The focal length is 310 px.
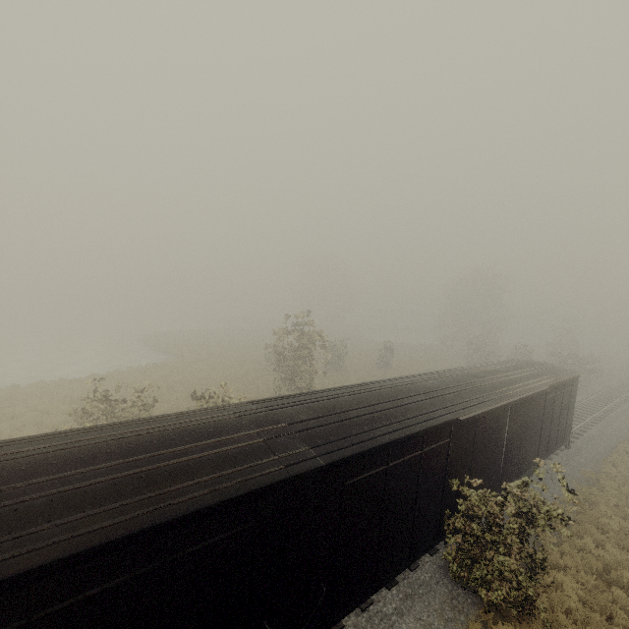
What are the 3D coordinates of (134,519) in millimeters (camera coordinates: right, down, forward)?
(-2284, 2595, 3982)

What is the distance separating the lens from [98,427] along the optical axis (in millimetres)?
6223

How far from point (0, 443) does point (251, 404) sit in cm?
458

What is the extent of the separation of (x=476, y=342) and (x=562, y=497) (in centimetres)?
2875

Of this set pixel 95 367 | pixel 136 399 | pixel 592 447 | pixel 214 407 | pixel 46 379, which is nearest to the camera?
pixel 214 407

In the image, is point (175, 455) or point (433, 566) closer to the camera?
point (175, 455)

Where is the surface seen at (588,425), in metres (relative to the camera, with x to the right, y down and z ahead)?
(19.88, 8.03, 22.84)

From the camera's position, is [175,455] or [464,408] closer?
[175,455]

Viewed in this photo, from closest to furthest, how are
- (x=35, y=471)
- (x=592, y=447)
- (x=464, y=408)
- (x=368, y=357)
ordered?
1. (x=35, y=471)
2. (x=464, y=408)
3. (x=592, y=447)
4. (x=368, y=357)

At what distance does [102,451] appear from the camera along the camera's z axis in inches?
199

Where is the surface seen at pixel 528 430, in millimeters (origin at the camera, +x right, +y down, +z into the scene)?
(8523, 4643, 12539)

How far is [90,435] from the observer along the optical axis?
5.69m

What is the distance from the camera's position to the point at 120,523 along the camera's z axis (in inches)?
153

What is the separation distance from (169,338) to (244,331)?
14.4 metres

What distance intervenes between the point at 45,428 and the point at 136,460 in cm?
1576

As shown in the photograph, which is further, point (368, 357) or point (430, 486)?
point (368, 357)

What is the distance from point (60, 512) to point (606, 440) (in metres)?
28.6

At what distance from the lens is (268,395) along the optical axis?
2405 centimetres

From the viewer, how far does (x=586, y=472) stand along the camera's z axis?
52.3 ft
